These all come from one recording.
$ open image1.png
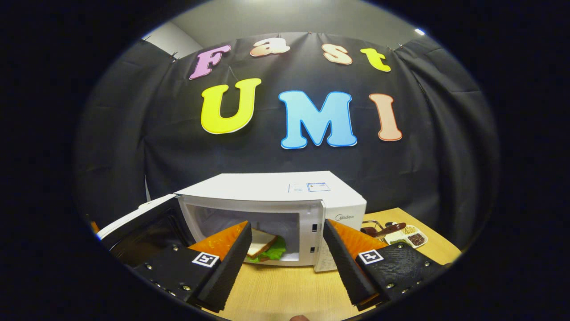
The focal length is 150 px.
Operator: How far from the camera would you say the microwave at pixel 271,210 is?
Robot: Roughly 22.7 centimeters
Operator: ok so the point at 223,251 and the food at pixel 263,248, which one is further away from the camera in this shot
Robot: The food at pixel 263,248
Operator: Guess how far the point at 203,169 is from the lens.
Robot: Roughly 60.9 centimeters
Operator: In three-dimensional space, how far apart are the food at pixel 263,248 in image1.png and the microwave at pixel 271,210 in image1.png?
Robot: Roughly 16.0 centimeters
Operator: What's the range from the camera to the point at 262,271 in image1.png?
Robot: Roughly 26.1 centimeters
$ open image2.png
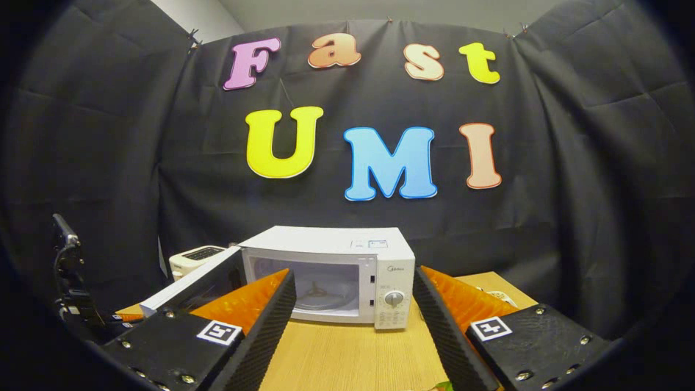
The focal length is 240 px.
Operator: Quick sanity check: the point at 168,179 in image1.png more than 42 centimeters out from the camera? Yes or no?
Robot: Yes
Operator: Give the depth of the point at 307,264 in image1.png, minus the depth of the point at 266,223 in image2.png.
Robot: -60.8 centimeters
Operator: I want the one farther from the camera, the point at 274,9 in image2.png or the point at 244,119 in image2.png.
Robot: The point at 274,9 in image2.png
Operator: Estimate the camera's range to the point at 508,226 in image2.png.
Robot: Roughly 78.2 centimeters
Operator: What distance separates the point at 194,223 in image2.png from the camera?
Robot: Roughly 84.4 centimeters
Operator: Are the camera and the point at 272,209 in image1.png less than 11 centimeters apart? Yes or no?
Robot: No
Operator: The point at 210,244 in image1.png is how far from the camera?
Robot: Roughly 8.7 centimeters
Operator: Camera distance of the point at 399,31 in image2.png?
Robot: Roughly 87.3 centimeters
